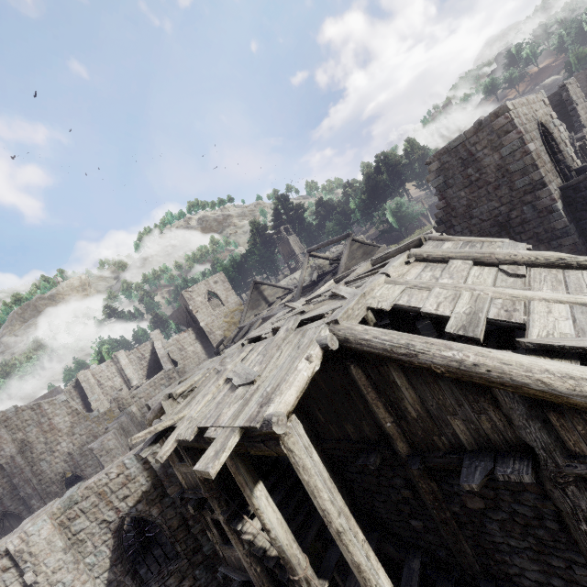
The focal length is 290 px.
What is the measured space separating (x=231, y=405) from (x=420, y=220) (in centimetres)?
5150

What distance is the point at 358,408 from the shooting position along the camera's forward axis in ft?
21.2

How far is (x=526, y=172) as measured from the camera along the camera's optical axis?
13523 millimetres

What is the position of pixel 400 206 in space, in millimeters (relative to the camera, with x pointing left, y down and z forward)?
(-16280, -13206, 44719)

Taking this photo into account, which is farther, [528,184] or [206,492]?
[528,184]

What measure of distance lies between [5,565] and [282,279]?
164 ft

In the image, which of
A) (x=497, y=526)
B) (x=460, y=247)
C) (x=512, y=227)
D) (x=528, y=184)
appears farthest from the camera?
(x=512, y=227)

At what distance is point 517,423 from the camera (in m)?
4.42

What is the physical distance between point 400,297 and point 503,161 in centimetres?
1217

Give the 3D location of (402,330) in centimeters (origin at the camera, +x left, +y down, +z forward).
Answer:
(-286, 98, 773)

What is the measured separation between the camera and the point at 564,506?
4402 mm

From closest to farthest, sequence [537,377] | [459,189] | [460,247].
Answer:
[537,377], [460,247], [459,189]

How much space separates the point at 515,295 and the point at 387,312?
2751 mm

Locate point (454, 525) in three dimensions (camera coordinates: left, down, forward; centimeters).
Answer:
(-325, 468, 593)

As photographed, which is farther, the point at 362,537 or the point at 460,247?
the point at 460,247

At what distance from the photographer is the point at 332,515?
458 cm

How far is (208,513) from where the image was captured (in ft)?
28.8

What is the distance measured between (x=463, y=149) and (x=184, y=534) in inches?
877

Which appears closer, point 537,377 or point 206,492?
point 537,377

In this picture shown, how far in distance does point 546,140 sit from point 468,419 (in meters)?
17.5

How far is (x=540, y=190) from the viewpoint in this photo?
529 inches

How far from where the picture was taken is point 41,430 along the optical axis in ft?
88.8

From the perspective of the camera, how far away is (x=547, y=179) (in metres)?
13.3
